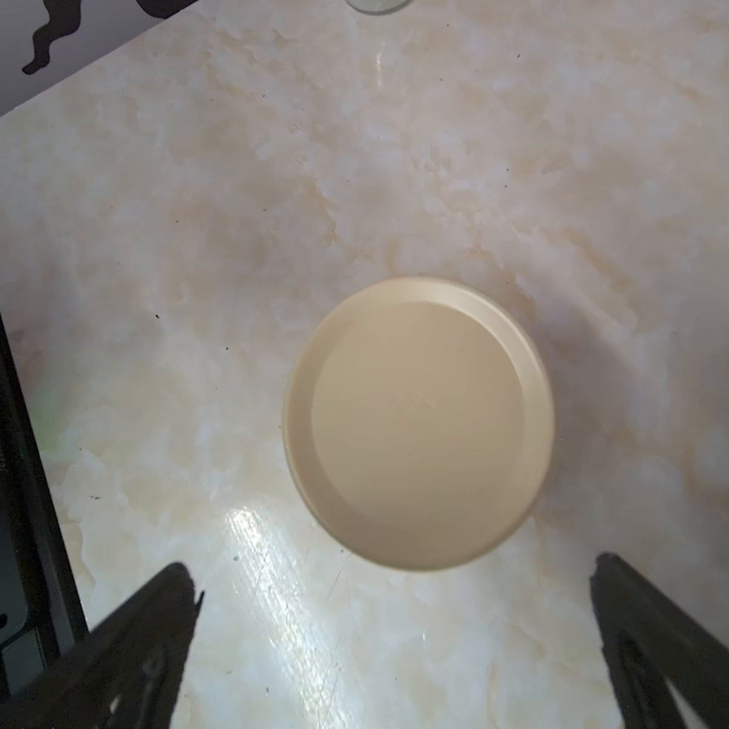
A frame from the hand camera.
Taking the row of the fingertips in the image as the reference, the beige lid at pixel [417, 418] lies above it.
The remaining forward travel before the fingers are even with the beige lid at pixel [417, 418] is 3.3 cm.
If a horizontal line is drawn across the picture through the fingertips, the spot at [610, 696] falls below it.
